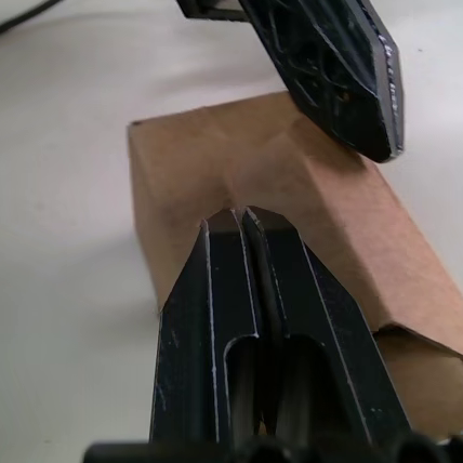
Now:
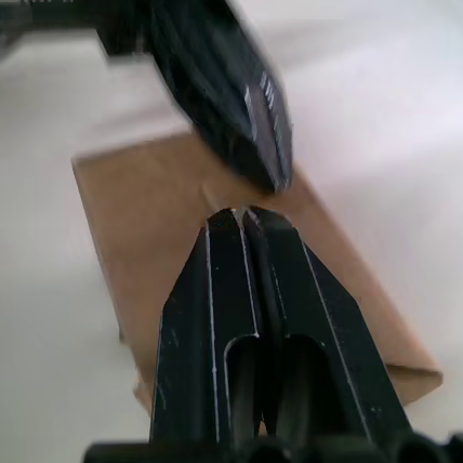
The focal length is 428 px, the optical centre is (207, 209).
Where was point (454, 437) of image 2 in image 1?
on the gripper
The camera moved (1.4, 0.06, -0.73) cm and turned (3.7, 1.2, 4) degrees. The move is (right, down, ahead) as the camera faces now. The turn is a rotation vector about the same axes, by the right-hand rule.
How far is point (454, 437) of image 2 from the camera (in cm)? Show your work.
In image 1: it moves with the camera, so can't triangulate
Depth ≈ 5.0 cm
